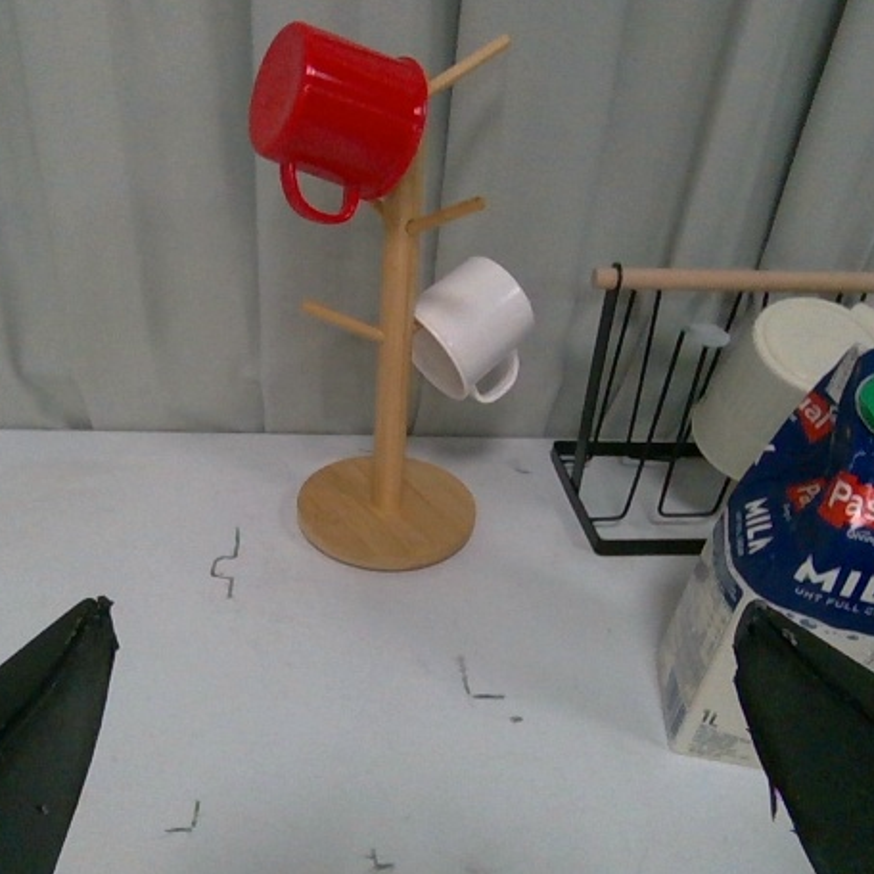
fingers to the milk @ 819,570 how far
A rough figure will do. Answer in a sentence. Distance is 260 mm.
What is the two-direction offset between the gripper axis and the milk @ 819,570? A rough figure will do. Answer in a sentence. You'd move 176 mm right and 118 mm down.
